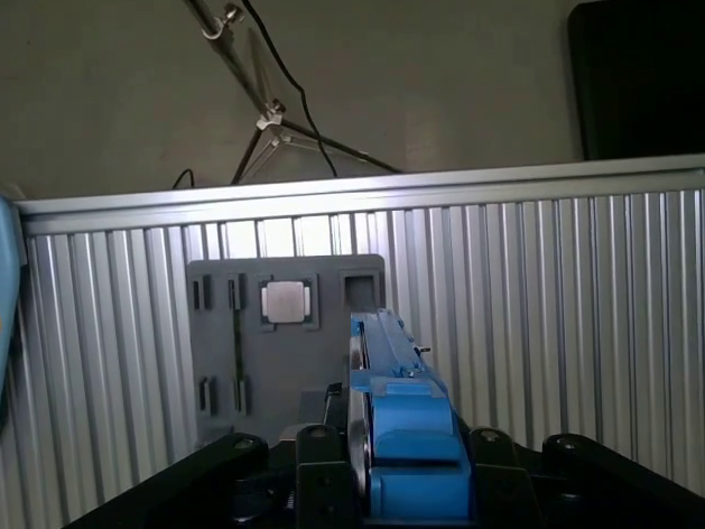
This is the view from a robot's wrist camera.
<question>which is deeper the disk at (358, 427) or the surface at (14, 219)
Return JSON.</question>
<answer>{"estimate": "surface at (14, 219)"}</answer>
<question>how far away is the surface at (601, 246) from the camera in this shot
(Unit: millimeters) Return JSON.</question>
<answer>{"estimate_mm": 484}</answer>
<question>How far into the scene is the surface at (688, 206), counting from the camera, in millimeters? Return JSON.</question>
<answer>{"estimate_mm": 488}</answer>
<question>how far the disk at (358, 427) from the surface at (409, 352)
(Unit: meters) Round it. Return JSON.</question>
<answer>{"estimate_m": 0.05}</answer>
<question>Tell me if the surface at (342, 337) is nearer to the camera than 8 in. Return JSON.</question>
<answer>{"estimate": false}</answer>
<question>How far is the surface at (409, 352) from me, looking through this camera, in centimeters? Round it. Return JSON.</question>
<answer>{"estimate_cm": 16}</answer>
